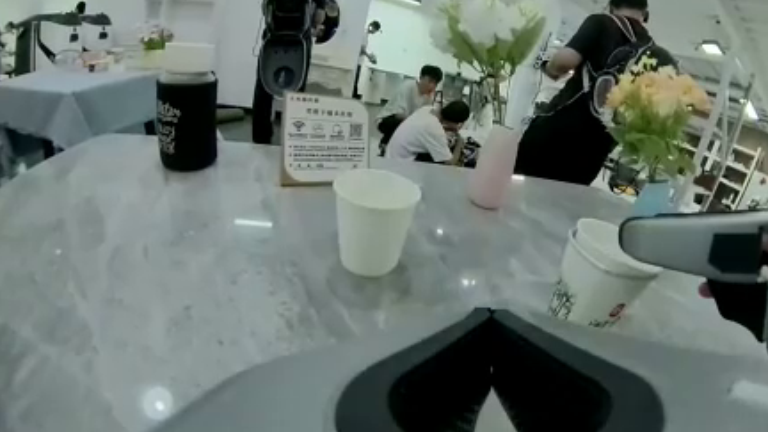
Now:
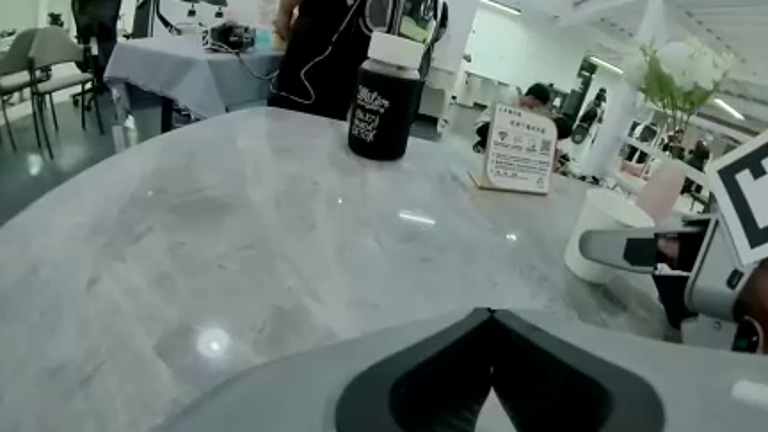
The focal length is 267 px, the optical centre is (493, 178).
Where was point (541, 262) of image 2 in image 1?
[305, 255]
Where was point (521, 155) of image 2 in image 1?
[325, 144]
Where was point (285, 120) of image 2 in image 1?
[115, 144]
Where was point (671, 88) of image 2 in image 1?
[472, 45]
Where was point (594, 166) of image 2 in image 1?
hidden
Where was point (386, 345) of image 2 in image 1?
on the gripper
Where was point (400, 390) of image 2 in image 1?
on the gripper
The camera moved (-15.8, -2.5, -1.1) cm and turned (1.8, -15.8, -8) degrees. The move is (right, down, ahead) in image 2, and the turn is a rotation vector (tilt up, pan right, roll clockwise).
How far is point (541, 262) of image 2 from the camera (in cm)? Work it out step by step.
Same point in image 1: (305, 255)
Lens distortion: too large to triangulate
Depth by eye ≈ 25.0 cm
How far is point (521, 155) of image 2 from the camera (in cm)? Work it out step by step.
Same point in image 1: (325, 144)
Lens distortion: too large to triangulate
Depth by eye ≈ 37.7 cm
